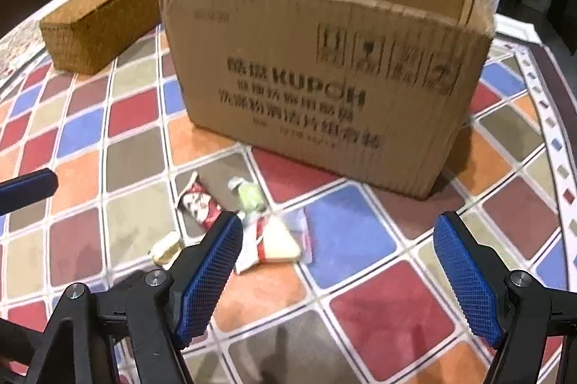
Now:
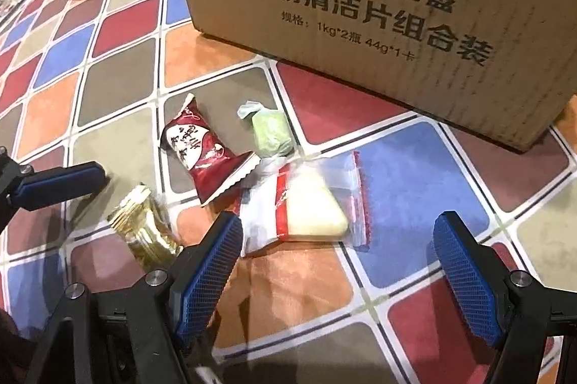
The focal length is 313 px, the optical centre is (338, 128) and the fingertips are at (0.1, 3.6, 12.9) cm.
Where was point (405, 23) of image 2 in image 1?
[328, 128]
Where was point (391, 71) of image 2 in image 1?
[325, 154]
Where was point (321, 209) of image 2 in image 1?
[284, 242]
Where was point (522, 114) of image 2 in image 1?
[412, 176]
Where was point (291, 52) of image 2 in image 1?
[261, 142]
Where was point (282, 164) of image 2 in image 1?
[259, 217]
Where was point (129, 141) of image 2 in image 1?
[152, 204]
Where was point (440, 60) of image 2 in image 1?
[352, 147]
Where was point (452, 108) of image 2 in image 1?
[367, 175]
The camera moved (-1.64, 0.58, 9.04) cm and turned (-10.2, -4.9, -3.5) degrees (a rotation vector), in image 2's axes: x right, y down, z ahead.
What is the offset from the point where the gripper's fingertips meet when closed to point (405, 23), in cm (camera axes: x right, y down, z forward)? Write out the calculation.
In image 1: (328, 128)
Lens distortion: too large to triangulate
Depth by eye ~ 12.7 cm
Right of the camera ~ 2.9 cm
Down from the camera ~ -4.5 cm
Offset = (right, down, depth) - fingertips = (2.9, -4.5, 12.7) - (0.1, 3.6, 12.9) = (2.8, -8.1, -0.2) cm
Would the fingertips close on that exact spot? no
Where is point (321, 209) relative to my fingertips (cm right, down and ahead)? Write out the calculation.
In image 1: (284, 242)
Lens distortion: too large to triangulate
Depth by eye ~ 12.8 cm
Right of the camera = (x - centre x) * depth / focal length = (321 - 338) * 12.8 / 313 = -0.7 cm
Down from the camera = (y - centre y) * depth / focal length = (209 - 128) * 12.8 / 313 = 3.3 cm
Offset = (right, down, depth) - fingertips = (-0.7, 3.3, 12.8) - (0.1, 3.6, 12.9) = (-0.8, -0.3, -0.1) cm
Would the fingertips close on that exact spot? yes
